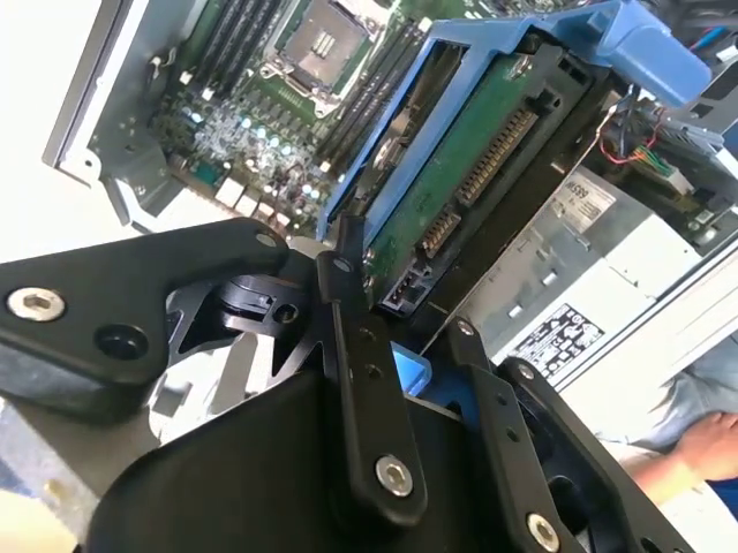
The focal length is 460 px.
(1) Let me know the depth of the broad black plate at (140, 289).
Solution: 7.8 cm
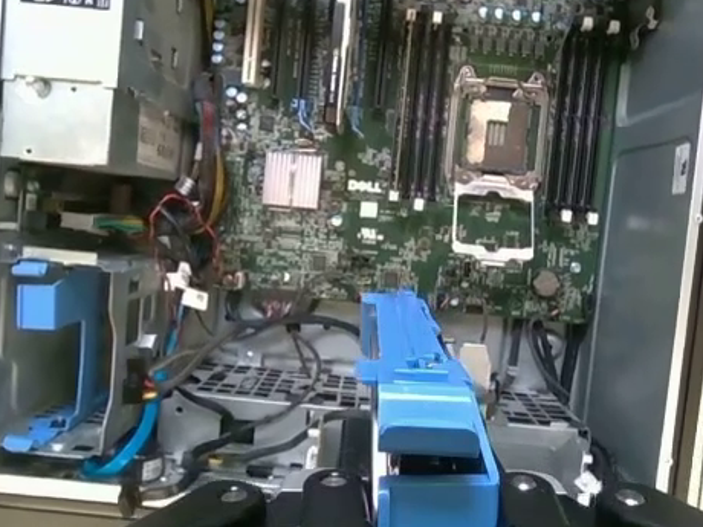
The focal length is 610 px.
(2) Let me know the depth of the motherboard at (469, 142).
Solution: 48.0 cm
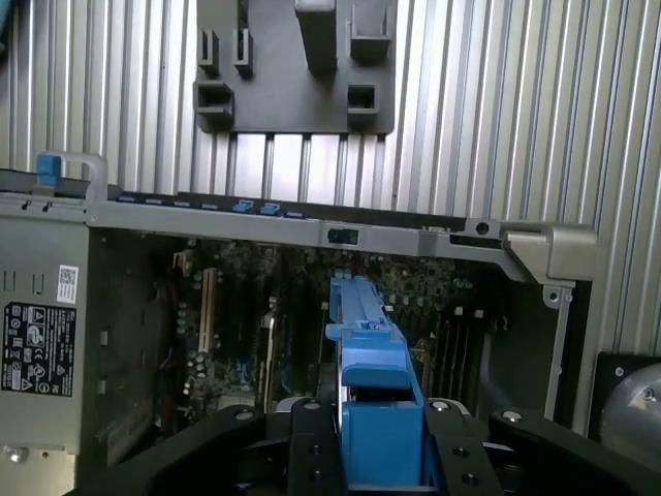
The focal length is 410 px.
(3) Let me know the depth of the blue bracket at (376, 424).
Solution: 10.9 cm
